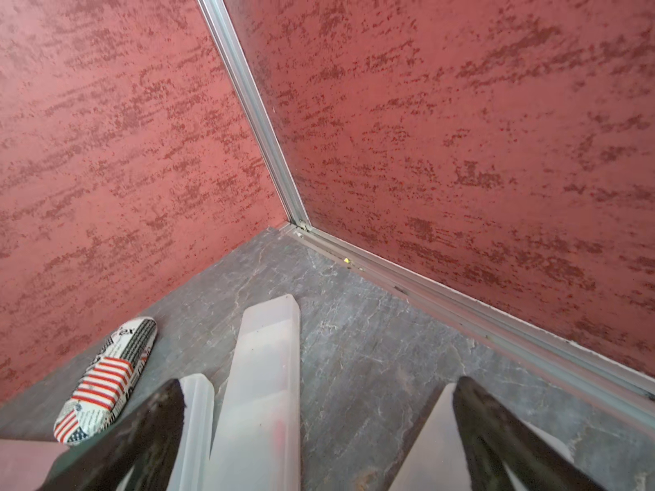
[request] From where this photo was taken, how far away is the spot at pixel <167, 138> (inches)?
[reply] 18.2 in, roughly.
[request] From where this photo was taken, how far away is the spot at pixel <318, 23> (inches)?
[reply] 12.1 in, roughly.
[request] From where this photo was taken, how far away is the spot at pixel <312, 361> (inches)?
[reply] 11.2 in, roughly.
